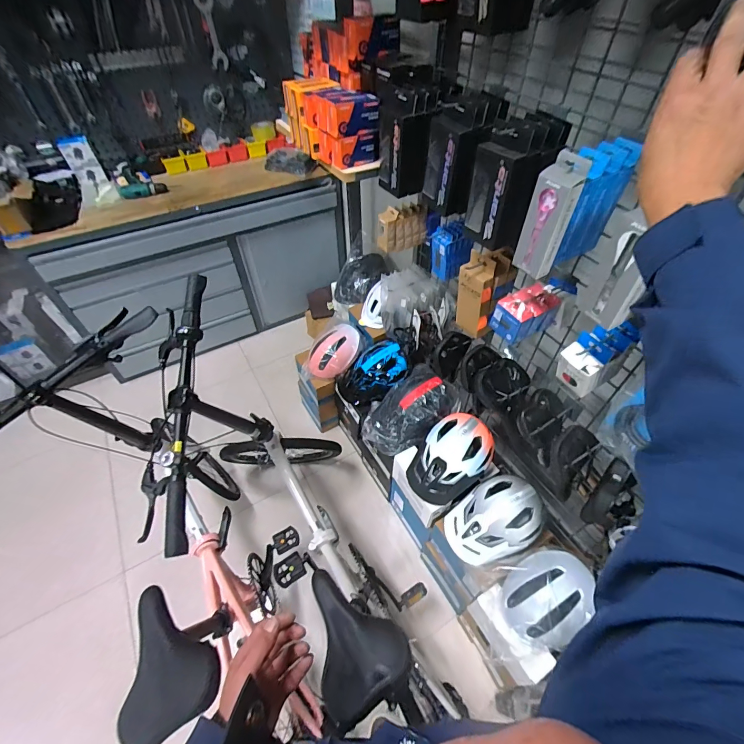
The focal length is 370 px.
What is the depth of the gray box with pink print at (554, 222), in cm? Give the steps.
Edges: (573, 152), (524, 273)
True size ≈ 23.4 cm
Size in pixels = √((573 - 524)² + (273 - 152)²) = 131 px
Distance = focal length · true size / size in pixels = 370 · 23.4 / 131 = 66.1 cm
